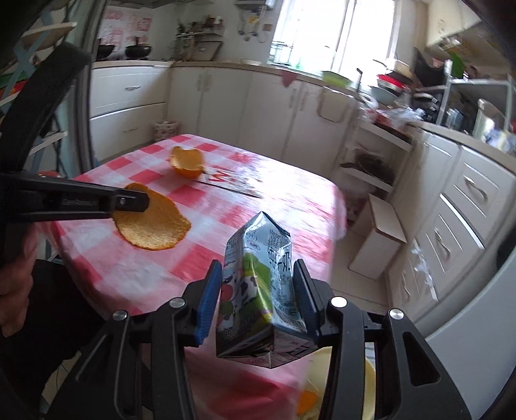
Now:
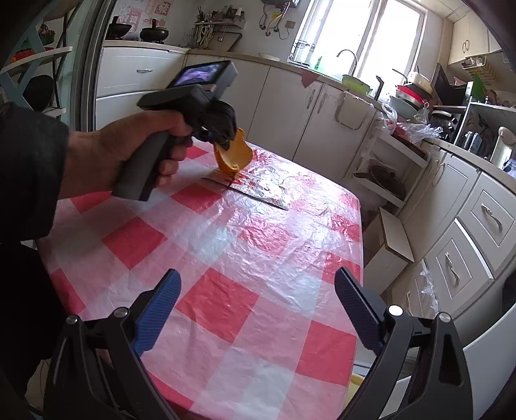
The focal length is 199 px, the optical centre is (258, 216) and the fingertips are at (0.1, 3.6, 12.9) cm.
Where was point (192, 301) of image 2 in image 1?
[183, 266]
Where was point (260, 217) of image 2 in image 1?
[238, 206]
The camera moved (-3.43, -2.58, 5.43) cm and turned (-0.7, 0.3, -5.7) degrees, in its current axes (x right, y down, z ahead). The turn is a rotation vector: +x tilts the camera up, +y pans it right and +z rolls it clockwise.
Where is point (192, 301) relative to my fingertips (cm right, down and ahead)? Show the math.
Same point in image 1: (183, 266)
Lens distortion: too large to triangulate
Estimated depth ≈ 15.0 cm
Right of the camera ≈ -5.5 cm
Down from the camera ≈ 7.2 cm
From the fingertips = (right, down, depth) - fingertips = (-5.5, 7.2, 15.0) - (0.1, 3.6, 12.9) = (-5.6, 3.6, 2.1) cm
Between the fingers? no
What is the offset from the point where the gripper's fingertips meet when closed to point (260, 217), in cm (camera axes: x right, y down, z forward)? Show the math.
Same point in image 1: (238, 206)
Lens distortion: small
Without the rotation = (238, 206) rotated by (0.7, -0.3, 5.7) degrees = (238, 202)
Disparity in x = 238 - 260 = -22 px
Pixels from centre = 238 - 258 = -20 px
Depth = (focal length × move right - pixels from centre × move ahead) / disparity = (199 × (-3.43) - (-20) × 5.43) / (-22) = (-682.57 - (-108.6)) / (-22) = -573.97 / (-22) = 26.1 cm
Right of the camera = (x - centre x) × depth / focal length = (260 - 258) × 26.1 / 199 = 0.3 cm
Down from the camera = (y - centre y) × depth / focal length = (217 - 216) × 26.1 / 199 = 0.1 cm
From the fingertips = (right, down, depth) - fingertips = (0.3, 0.1, 26.1) - (0.1, 3.6, 12.9) = (0.2, -3.5, 13.2) cm
Between the fingers? no
